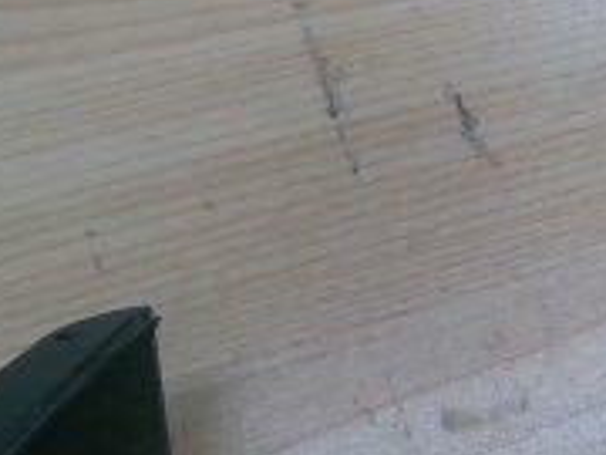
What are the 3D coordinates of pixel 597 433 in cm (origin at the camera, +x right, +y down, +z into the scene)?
(4.0, 2.8, 9.3)

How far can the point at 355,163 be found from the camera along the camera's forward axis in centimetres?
12.4

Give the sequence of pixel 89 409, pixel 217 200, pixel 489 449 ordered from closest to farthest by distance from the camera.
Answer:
pixel 89 409 < pixel 489 449 < pixel 217 200

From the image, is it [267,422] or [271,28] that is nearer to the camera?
[267,422]

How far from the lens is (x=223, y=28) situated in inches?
5.67

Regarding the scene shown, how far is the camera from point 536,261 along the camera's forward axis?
0.357 ft

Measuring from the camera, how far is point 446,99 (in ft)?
0.420

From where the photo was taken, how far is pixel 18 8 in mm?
154

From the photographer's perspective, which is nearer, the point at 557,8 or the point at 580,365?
the point at 580,365

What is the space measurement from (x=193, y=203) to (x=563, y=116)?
0.210 feet

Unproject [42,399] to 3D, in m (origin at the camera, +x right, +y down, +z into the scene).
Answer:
(-0.023, 0.016, 0.069)

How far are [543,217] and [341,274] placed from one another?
0.110 feet

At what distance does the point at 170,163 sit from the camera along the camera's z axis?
12.9cm

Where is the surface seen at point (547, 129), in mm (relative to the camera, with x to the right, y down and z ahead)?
(42, -17, 122)

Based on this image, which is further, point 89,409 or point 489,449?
point 489,449

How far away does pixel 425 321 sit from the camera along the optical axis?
106mm

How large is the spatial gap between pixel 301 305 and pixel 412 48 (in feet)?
0.178

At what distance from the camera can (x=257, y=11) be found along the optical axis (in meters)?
0.145

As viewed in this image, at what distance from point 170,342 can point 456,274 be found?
0.144 ft

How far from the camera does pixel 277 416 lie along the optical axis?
102 millimetres

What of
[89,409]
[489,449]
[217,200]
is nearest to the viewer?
[89,409]

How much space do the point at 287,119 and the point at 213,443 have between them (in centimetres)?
5.7

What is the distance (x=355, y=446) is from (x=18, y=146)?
0.259 ft
